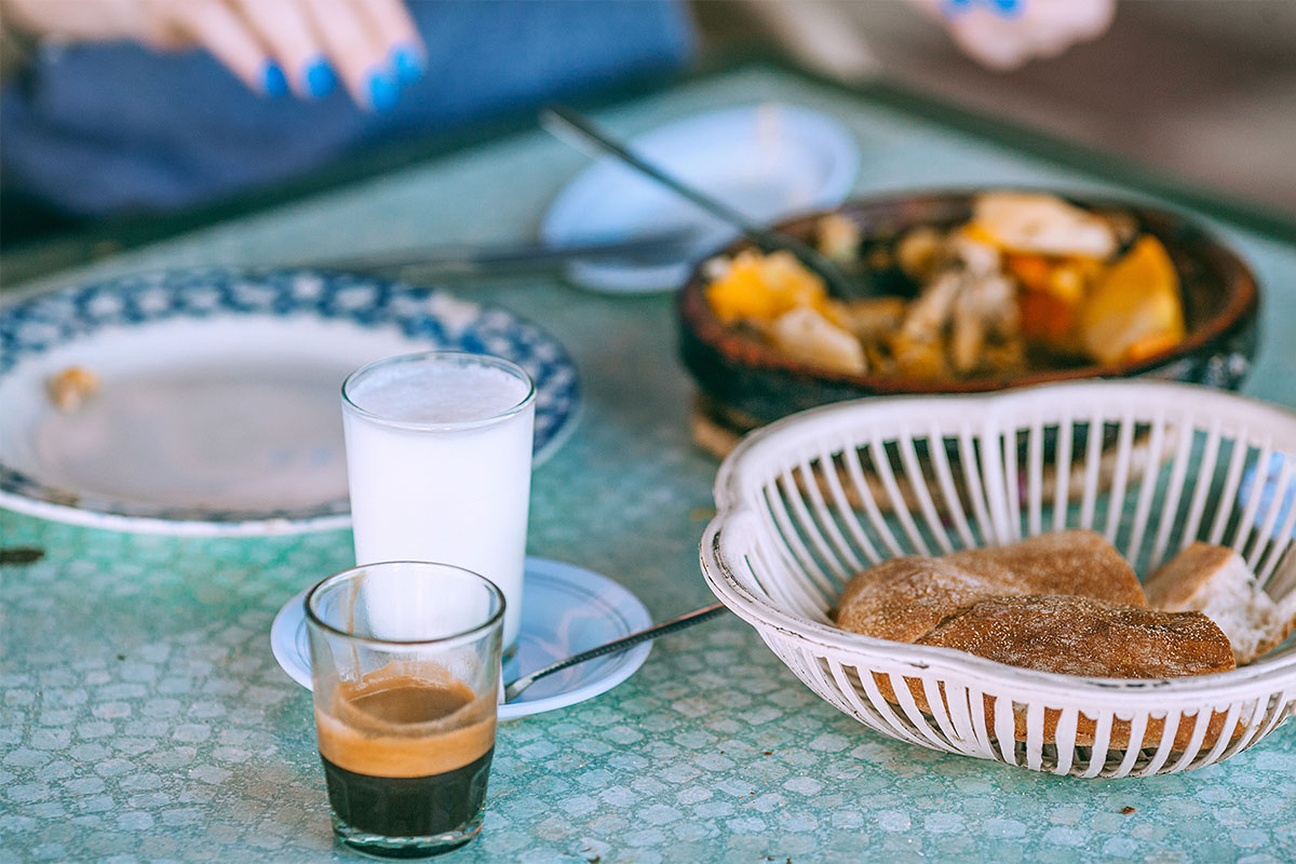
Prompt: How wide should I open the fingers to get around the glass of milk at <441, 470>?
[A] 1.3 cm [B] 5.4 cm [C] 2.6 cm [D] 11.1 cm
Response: B

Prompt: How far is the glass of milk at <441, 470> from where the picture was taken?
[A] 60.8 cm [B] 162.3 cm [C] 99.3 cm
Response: A

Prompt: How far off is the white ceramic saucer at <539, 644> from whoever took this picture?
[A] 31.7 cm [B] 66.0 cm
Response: B

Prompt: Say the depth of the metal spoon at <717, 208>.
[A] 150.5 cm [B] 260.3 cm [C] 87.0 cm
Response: C

